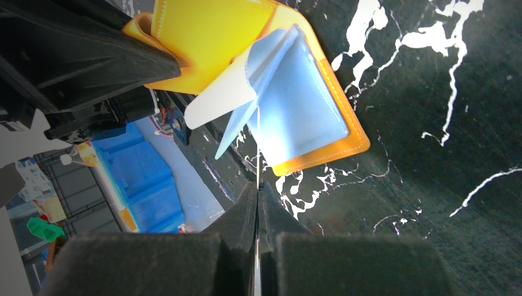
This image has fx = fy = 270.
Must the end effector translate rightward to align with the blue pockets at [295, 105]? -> Yes
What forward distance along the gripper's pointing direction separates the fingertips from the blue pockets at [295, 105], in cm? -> 5.3
